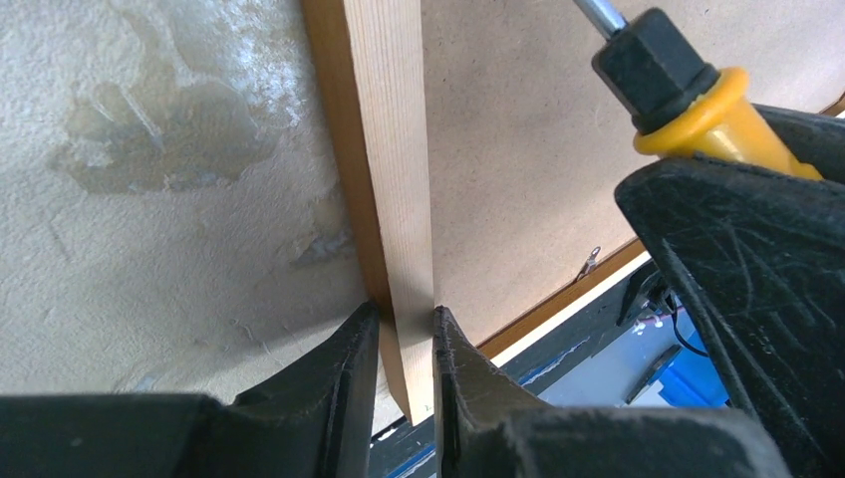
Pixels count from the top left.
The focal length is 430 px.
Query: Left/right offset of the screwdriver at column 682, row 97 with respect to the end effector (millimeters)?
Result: right by 49 millimetres
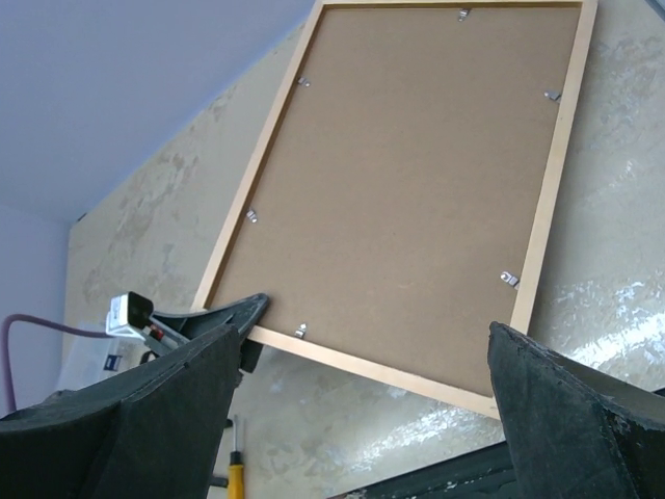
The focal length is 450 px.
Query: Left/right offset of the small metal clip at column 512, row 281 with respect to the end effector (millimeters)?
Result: right by 131 millimetres
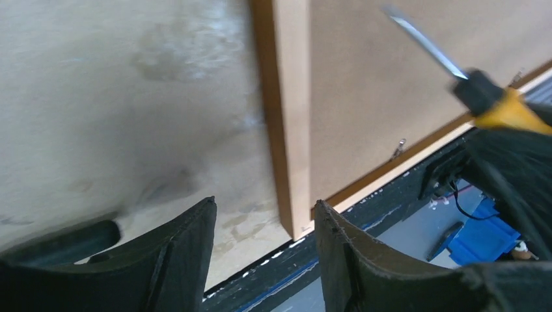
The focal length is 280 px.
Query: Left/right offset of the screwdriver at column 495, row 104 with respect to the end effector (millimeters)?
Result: right by 91 millimetres
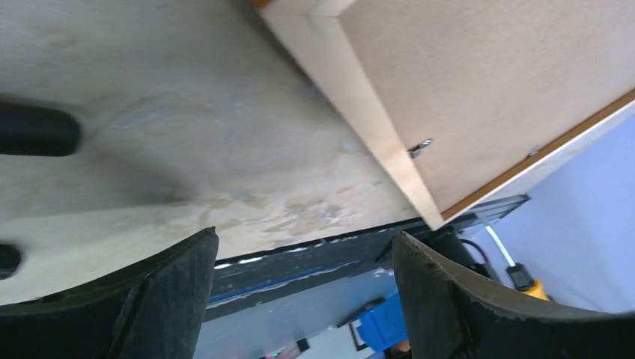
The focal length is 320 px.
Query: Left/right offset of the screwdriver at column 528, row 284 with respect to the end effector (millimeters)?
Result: right by 155 millimetres
